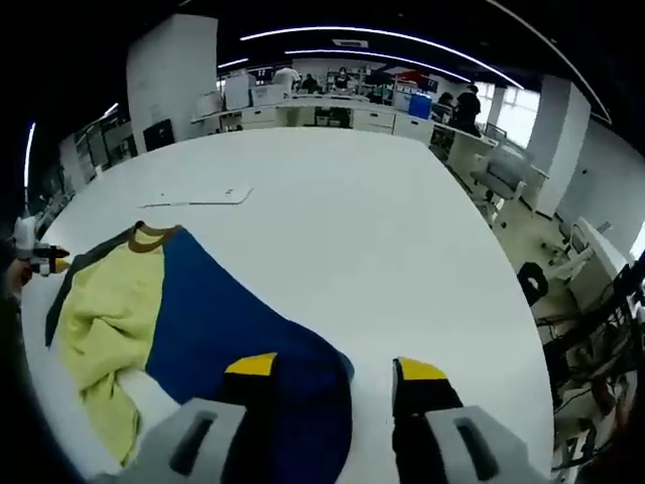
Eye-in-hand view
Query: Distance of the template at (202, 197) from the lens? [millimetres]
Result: 345 mm
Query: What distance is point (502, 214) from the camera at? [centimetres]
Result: 199.8 cm
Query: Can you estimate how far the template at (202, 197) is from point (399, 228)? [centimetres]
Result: 36.2 cm
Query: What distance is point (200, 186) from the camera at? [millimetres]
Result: 379 mm
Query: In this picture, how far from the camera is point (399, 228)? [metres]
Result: 0.296 m
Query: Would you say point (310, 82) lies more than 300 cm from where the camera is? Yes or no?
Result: yes
